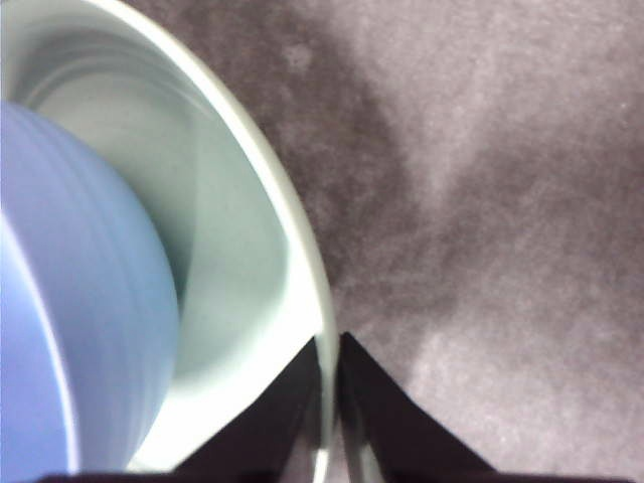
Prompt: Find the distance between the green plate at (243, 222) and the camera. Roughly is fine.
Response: 14 centimeters

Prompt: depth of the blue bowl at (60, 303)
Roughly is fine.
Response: 8 centimeters

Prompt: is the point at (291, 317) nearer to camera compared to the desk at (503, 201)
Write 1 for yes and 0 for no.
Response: 0

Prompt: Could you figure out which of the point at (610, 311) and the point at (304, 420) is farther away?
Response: the point at (610, 311)

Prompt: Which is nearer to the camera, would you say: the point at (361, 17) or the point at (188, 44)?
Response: the point at (361, 17)

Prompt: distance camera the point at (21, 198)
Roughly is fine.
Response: 8 centimeters

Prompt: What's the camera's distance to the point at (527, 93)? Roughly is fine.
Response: 11 centimeters

